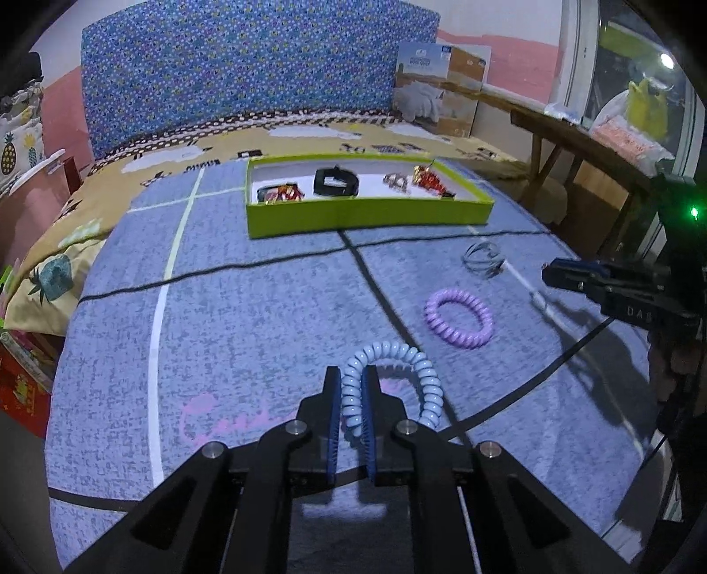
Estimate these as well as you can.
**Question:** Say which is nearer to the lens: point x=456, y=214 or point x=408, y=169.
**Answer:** point x=456, y=214

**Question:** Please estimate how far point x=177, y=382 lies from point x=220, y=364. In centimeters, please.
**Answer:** about 2.9 cm

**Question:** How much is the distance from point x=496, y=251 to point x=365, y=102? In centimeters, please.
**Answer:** about 146.8 cm

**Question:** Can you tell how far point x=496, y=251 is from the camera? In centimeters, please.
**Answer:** about 25.6 cm

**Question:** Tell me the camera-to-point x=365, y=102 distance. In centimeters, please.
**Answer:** about 123.6 cm

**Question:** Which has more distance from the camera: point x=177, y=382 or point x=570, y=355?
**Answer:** point x=570, y=355

